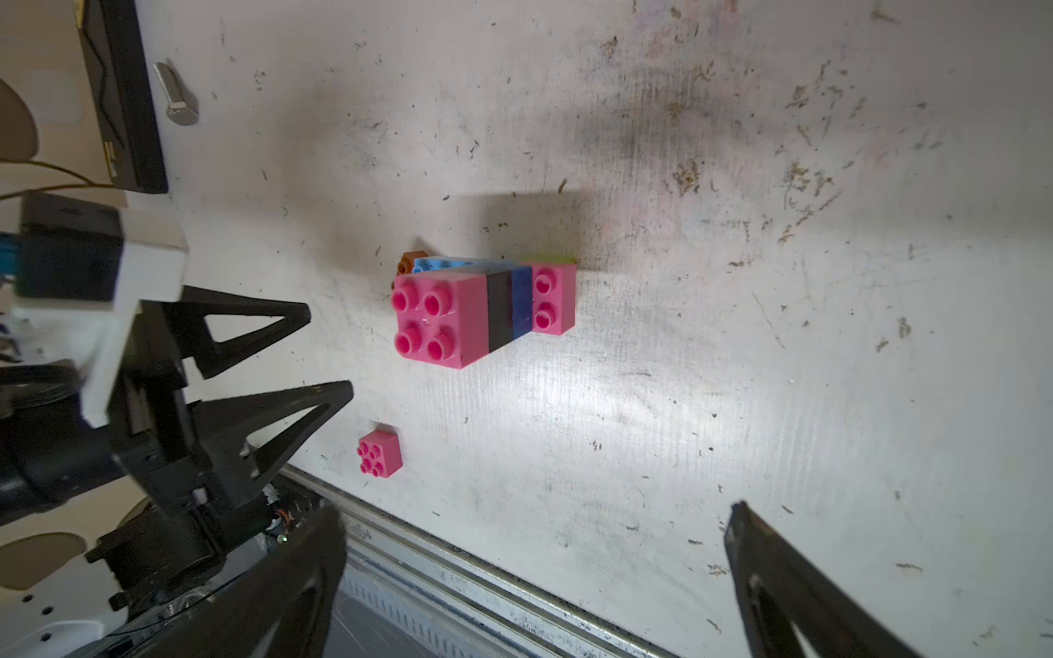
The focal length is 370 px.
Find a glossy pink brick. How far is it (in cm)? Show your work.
Position in the image: (553, 277)
Edges: (550, 333), (551, 265)
Size in the image = √((551 - 550)² + (333 - 265)²) = 68 px
True size ≈ 3.2 cm
Depth = focal length · true size / size in the image = 370 · 3.2 / 68 = 17.4 cm
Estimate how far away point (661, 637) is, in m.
0.260
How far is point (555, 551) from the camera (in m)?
0.284
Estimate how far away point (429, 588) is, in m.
0.361
